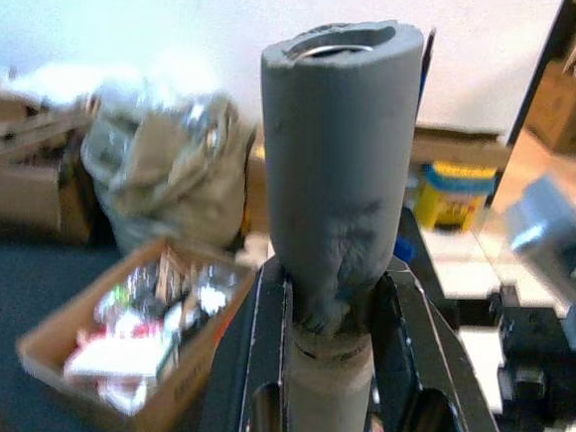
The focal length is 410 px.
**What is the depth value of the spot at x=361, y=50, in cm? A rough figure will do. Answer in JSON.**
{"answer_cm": 7}

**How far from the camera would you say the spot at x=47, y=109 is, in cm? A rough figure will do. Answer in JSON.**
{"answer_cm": 126}

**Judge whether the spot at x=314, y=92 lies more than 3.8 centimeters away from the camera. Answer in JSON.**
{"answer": true}

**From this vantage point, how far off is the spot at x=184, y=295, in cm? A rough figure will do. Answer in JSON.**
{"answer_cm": 110}

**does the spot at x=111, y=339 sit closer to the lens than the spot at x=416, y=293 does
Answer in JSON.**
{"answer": false}

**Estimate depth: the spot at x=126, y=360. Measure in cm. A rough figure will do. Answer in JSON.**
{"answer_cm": 88}

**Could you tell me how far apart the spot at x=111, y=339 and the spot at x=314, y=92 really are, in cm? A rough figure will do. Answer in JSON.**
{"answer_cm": 102}

